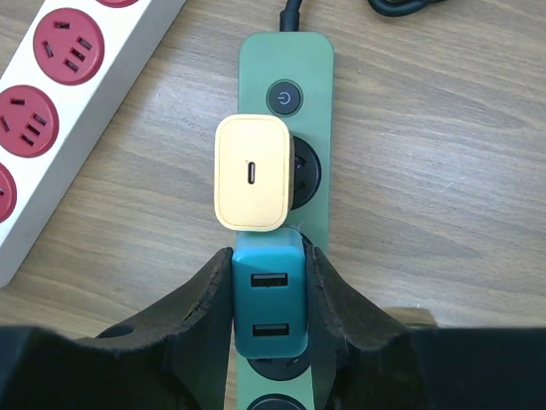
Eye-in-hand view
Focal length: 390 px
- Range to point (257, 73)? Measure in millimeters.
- roughly 186 mm
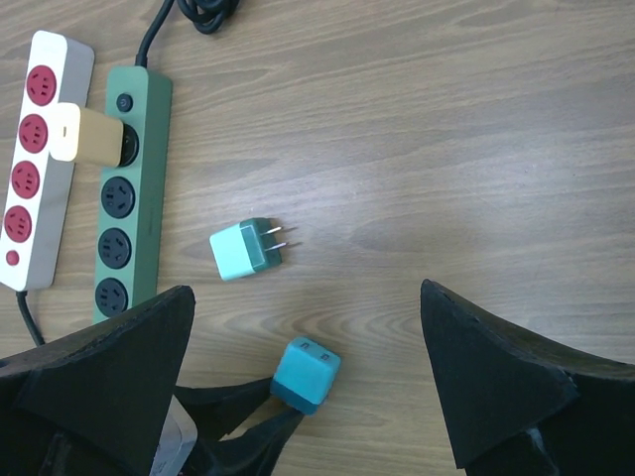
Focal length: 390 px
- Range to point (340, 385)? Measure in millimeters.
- roughly 311 mm
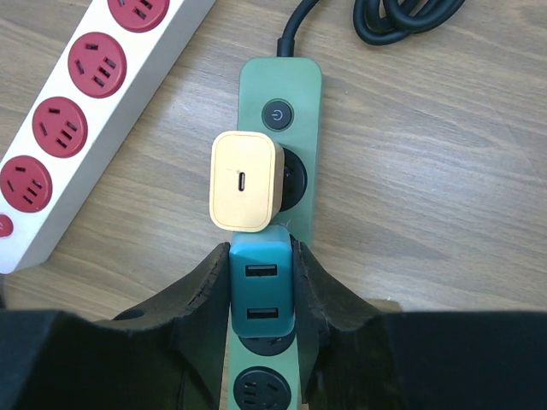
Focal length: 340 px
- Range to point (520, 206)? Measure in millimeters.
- roughly 200 mm
